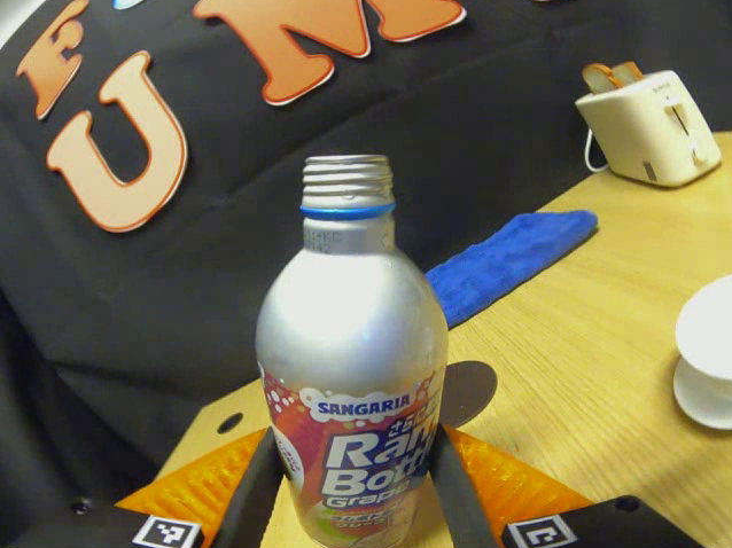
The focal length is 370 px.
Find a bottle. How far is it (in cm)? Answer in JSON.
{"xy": [351, 321], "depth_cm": 8.9}
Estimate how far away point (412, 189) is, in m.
0.53
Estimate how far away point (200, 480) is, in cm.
9.1
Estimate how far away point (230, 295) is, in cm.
59.2
